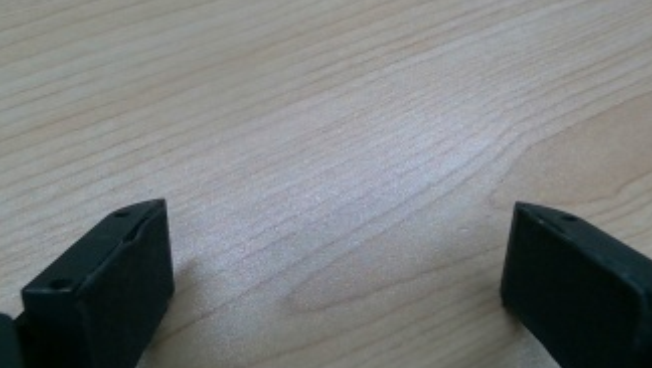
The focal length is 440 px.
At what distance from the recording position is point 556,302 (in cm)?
7.7

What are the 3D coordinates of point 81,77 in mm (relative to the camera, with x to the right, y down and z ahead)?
(-75, -33, 130)

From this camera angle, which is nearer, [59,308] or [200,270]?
[59,308]

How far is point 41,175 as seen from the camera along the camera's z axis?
0.366 ft

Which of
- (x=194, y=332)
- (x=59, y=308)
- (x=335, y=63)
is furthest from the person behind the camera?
(x=335, y=63)

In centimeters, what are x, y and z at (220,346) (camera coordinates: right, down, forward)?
(-2.3, 3.6, 9.3)

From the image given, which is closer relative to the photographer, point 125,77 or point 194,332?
point 194,332

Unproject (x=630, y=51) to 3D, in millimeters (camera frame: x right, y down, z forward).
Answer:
(98, -43, 149)

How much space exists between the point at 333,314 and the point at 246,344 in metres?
0.020

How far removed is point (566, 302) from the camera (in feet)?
0.247

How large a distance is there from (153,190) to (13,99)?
0.056 metres

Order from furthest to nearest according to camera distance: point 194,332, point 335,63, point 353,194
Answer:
point 335,63 > point 353,194 > point 194,332

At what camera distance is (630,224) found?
0.380 ft

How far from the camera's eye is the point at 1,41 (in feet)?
0.445

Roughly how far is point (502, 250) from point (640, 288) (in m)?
0.047

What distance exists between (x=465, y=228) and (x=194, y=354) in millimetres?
72

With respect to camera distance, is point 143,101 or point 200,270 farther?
point 143,101

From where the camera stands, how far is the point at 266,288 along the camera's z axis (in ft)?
0.331

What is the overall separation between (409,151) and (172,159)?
0.065 m

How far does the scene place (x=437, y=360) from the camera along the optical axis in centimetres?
9.5

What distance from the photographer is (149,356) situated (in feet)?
0.300

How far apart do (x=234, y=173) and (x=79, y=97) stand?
0.055 meters

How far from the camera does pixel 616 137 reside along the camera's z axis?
13.0 centimetres
